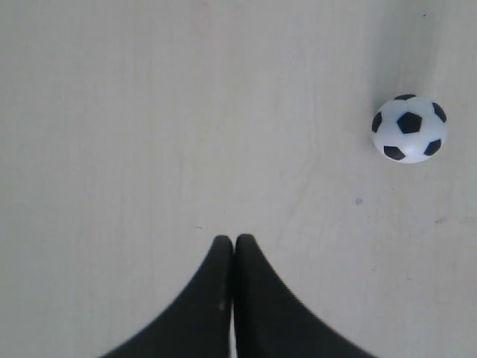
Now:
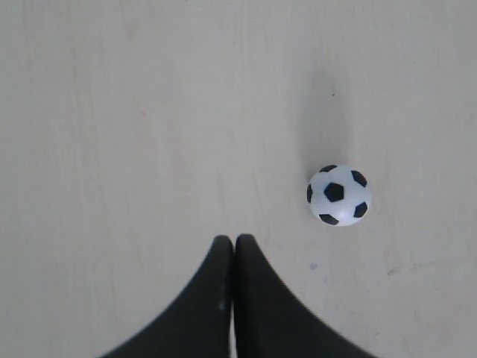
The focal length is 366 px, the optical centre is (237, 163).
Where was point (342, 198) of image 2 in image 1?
[417, 130]
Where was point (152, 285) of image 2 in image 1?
[191, 190]
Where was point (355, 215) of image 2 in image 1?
[425, 153]
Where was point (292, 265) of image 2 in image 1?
[338, 196]
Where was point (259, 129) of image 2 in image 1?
[332, 42]
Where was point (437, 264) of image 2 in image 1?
out of view
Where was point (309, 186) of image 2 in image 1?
[379, 113]
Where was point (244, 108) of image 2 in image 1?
[319, 14]
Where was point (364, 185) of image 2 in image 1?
[443, 120]
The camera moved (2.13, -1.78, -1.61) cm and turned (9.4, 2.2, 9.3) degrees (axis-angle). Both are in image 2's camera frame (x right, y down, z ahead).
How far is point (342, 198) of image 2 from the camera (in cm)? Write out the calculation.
Same point in image 1: (417, 130)
Lens distortion: small
Corrected for the turn = (417, 130) rotated by (-9.4, -2.2, -9.3) degrees = (396, 163)
Parallax in x = 396 - 342 = 54 px
Pixels from centre = 396 - 237 = 159 px
Depth = (focal length * move right - pixels from centre * move ahead) / parallax = (366 * 2.13 - 159 * (-1.61)) / 54 = (779.58 - (-255.99)) / 54 = 1035.57 / 54 = 19.2 cm
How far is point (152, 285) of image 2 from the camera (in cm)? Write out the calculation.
Same point in image 1: (191, 190)
Lens distortion: small
Corrected for the turn = (191, 190) rotated by (-9.4, -2.2, -9.3) degrees = (185, 260)
Parallax in x = 185 - 152 = 33 px
Pixels from centre = 185 - 237 = -52 px
Depth = (focal length * move right - pixels from centre * move ahead) / parallax = (366 * 2.13 - (-52) * (-1.61)) / 33 = (779.58 - 83.72) / 33 = 695.86 / 33 = 21.1 cm
